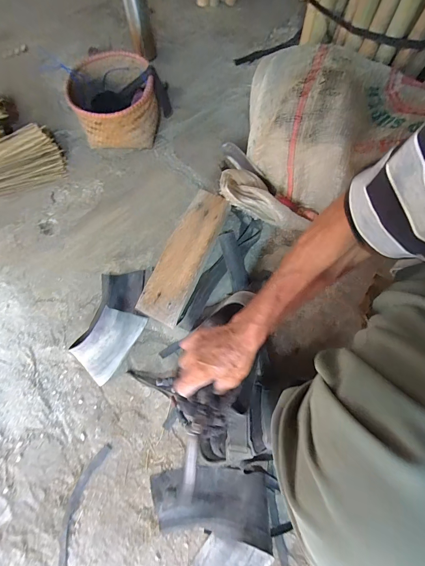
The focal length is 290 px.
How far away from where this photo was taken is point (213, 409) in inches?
16.76

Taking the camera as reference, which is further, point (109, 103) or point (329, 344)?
point (109, 103)

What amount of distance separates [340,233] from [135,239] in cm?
48.2

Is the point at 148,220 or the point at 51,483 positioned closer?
the point at 51,483

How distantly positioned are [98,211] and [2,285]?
0.274 m

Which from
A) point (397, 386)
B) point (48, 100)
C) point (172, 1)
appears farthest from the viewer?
point (172, 1)

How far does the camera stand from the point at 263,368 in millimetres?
579

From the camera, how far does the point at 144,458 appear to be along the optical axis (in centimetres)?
53.7

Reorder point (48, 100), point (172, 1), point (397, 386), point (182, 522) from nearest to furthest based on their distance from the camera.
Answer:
point (397, 386), point (182, 522), point (48, 100), point (172, 1)

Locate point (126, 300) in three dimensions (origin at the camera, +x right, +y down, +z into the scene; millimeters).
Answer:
(-189, 38, 634)

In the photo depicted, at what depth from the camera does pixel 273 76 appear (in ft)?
1.994

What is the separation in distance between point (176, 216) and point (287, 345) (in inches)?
15.40

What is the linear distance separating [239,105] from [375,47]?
0.339 meters

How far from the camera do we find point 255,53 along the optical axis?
90.5cm

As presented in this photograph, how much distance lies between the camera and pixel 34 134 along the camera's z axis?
0.735 meters

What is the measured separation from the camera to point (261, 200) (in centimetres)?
63.4

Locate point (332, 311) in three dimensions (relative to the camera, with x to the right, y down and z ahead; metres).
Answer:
(0.256, 0.062, 0.616)

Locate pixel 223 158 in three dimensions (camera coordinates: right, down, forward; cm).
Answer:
(2.8, -32.4, 75.1)

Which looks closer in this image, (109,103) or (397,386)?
(397,386)

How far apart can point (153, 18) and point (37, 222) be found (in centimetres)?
86.5

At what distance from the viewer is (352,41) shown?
66.8cm

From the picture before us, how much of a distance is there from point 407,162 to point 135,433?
586 mm

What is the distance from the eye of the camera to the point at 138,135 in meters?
0.711
